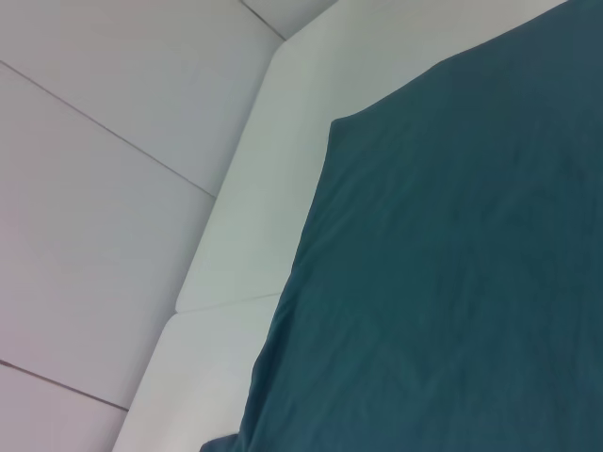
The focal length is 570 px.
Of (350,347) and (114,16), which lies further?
(114,16)

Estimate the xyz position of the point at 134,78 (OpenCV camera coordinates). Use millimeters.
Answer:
(-293, -255, 975)

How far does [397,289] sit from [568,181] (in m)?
0.173

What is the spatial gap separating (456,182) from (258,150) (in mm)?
503

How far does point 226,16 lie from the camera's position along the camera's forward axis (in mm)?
1115

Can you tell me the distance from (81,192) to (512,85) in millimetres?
644

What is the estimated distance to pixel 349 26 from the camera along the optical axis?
947 mm

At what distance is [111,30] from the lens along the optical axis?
0.962m

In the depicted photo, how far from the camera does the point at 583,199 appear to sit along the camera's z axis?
42.2 centimetres

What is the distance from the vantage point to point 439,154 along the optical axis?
58.1cm

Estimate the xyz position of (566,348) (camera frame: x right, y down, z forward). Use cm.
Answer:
(16.8, 7.8, 37.2)

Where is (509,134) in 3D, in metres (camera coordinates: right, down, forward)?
(0.182, -0.086, 0.518)

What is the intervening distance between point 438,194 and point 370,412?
0.214 meters

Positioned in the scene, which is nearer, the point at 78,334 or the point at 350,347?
the point at 350,347

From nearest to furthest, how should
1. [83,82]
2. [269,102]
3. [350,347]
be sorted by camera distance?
[350,347] < [83,82] < [269,102]

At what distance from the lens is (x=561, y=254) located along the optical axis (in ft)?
1.352

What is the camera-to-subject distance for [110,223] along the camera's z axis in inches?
35.62

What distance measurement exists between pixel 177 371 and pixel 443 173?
0.463m

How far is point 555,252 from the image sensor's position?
41.7cm

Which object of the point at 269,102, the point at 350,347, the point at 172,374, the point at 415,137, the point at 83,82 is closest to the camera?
the point at 350,347

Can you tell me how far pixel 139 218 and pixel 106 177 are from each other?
83 mm

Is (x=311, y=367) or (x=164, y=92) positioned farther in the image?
(x=164, y=92)

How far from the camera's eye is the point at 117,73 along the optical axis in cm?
95.6
